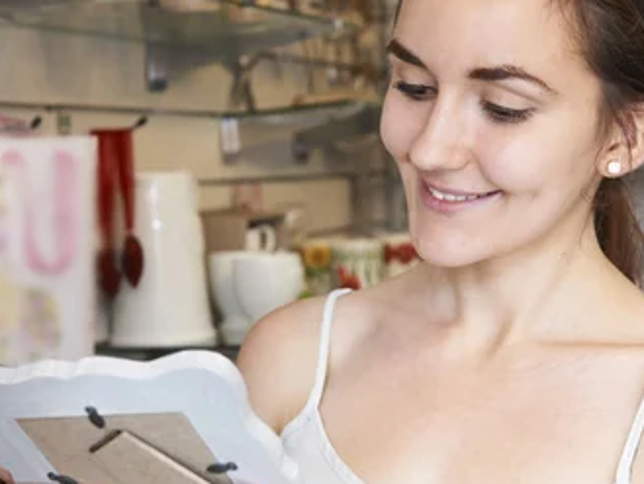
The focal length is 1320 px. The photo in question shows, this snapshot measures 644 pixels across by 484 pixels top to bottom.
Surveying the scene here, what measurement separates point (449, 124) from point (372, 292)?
33 cm

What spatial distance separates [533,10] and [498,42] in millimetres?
50

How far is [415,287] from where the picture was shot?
138 cm

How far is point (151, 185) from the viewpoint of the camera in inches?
82.9

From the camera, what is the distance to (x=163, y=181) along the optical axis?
6.95ft

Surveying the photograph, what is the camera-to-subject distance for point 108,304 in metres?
2.16

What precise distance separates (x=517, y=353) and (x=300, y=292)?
3.52 ft

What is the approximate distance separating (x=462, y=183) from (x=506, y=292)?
0.19 meters

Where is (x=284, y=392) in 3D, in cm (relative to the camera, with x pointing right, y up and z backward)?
(-4, -15, -134)

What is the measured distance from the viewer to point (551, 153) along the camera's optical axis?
114 cm

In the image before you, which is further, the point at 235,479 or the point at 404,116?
the point at 404,116

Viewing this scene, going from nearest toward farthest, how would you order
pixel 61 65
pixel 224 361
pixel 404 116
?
pixel 224 361 < pixel 404 116 < pixel 61 65

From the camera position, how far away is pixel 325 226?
331 cm

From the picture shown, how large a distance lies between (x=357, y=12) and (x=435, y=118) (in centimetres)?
234

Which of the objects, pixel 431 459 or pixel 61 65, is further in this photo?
pixel 61 65

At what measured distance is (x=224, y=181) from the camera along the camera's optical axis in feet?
8.90

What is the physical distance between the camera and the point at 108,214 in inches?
82.9

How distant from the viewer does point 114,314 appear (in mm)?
2144

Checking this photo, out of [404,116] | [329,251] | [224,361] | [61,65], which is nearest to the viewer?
[224,361]

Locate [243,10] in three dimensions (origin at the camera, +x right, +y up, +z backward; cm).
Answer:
(-13, 38, -220)

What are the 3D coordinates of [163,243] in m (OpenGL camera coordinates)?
(-0.25, 0.00, -2.12)

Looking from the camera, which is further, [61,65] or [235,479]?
[61,65]

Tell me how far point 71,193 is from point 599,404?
97cm
